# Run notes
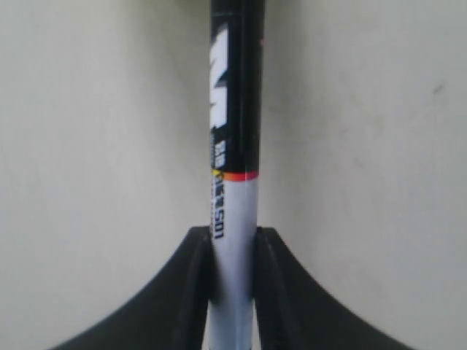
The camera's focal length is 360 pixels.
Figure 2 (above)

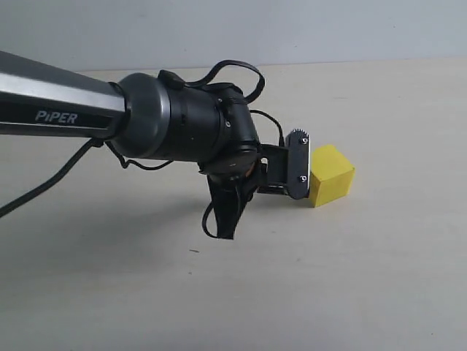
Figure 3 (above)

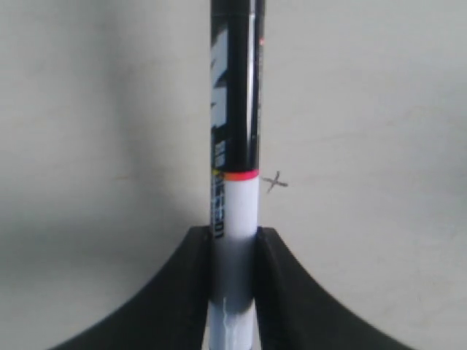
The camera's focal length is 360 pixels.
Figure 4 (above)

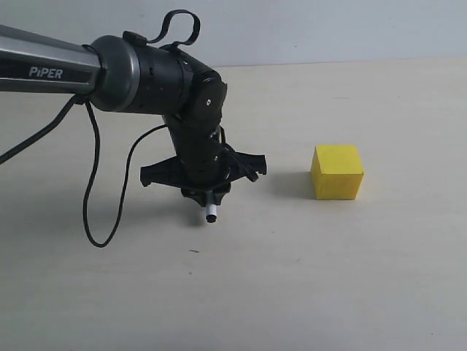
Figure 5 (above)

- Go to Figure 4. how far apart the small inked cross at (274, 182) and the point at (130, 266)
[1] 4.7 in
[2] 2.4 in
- 2
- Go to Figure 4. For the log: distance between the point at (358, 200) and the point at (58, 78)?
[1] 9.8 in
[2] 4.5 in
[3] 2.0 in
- 2
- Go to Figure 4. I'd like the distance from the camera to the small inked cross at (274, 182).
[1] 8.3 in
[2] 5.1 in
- 2
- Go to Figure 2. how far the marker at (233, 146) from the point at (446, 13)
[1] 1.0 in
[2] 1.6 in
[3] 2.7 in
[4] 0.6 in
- 3
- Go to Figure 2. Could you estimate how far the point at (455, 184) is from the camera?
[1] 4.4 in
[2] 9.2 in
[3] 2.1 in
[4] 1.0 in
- 1
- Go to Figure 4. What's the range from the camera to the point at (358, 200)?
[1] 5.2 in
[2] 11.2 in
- 1
